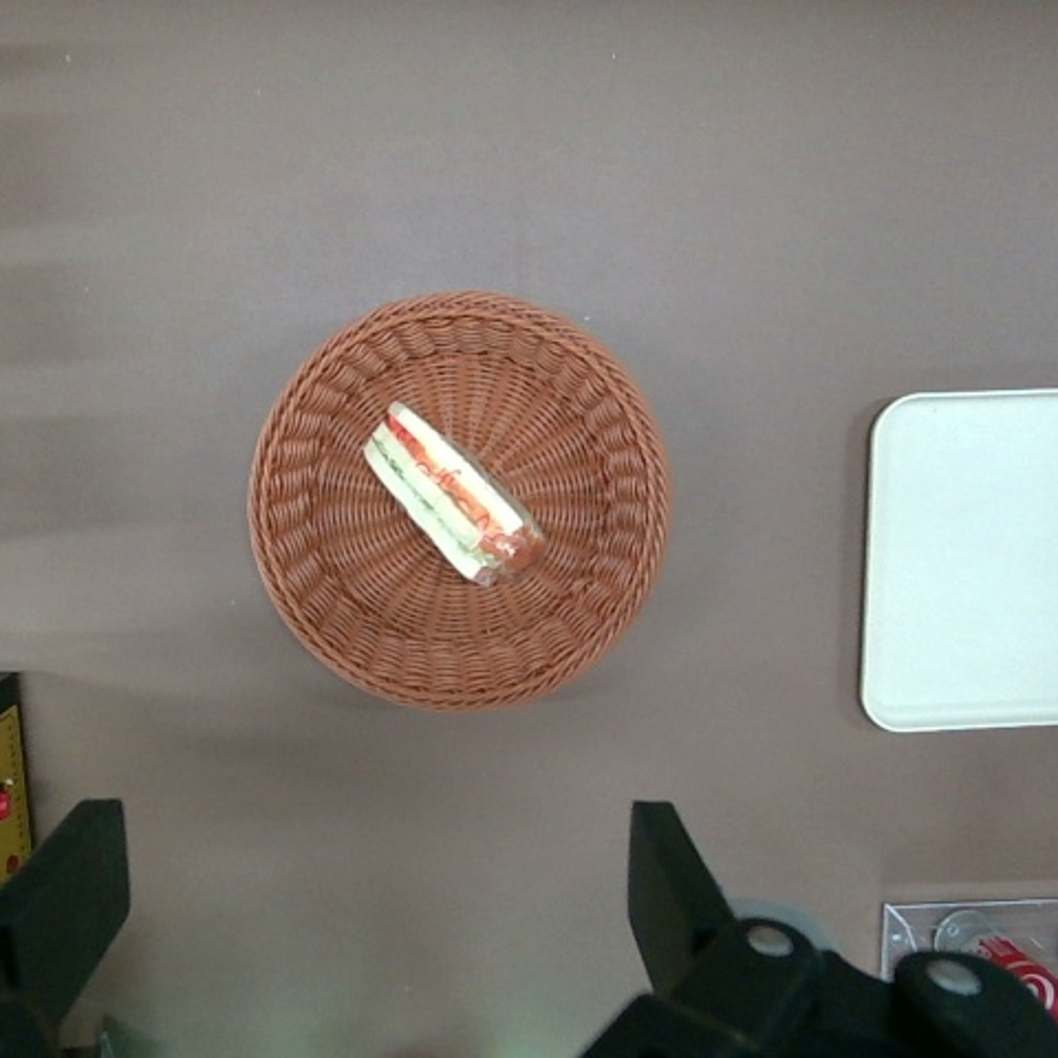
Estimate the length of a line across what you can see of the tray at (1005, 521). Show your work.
True span ≈ 26.0 cm
Endpoints: (1005, 391), (1005, 726)
Span in the image = 726 − 391 = 335 px
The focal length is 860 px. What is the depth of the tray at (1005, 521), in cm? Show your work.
Distance from the camera = focal length × true span ÷ span in the image = 860 × 26.0 ÷ 335 = 66.7 cm
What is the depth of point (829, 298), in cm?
61.6
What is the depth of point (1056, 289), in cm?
62.1
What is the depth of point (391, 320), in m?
0.565
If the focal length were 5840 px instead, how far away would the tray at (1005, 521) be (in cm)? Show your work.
Distance from the camera = focal length × true span ÷ span in the image = 5840 × 26.0 ÷ 335 = 453.3 cm
